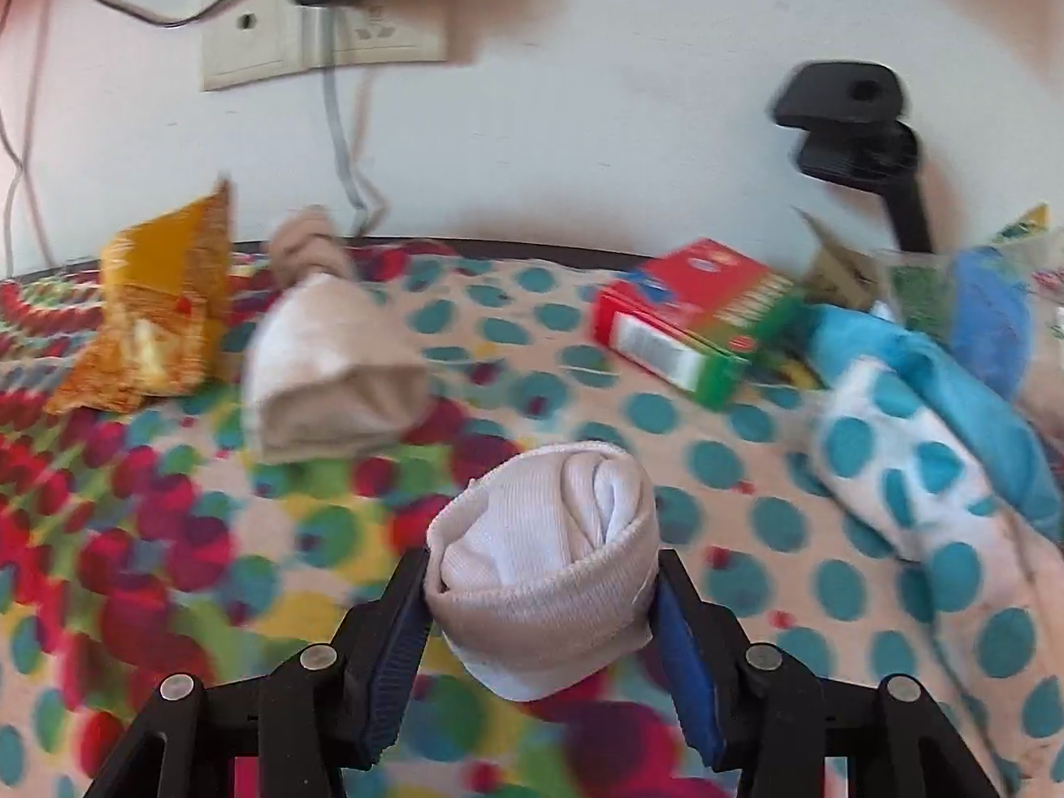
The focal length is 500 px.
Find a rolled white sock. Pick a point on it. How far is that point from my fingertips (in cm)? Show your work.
Where the fingertips would meet: pixel (544, 571), depth ≈ 12.9 cm
Rolled white sock: pixel (551, 581), depth ≈ 9.3 cm
Ahead = object depth − fingertip depth = 9.3 − 12.9 = -3.6 cm
Right of the fingertips ≈ 0.1 cm
Down from the fingertips ≈ -0.8 cm
Total distance = √(ahead² + right² + down²) = √((-3.6)² + 0.1² + (-0.8)²) = 3.7 cm
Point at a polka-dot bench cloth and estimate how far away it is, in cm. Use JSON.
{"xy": [770, 524], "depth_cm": 16.8}
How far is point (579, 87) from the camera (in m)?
0.240
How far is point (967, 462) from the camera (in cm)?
12.8
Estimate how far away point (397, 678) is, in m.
0.080
